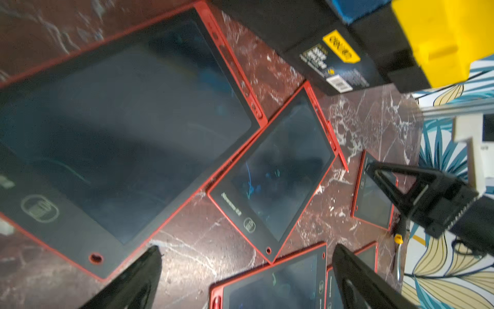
Is the gripper going to be short of the large tablet located at (x=125, y=122) even after moving 4 centimetres in the direction it points?
[A] Yes
[B] No
[A] Yes
So if I just push forward from here, do I pass within 5 centimetres of the large tablet located at (x=125, y=122)?
[A] No
[B] Yes
[A] No
